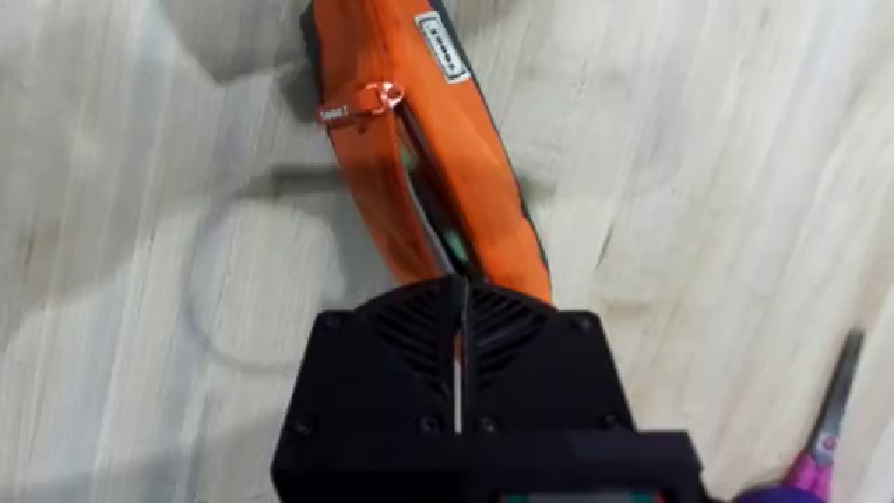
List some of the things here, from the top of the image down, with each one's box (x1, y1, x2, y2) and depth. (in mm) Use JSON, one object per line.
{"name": "orange pencil case", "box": [302, 0, 550, 302], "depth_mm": 227}
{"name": "purple scissors", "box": [735, 328, 863, 503], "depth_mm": 392}

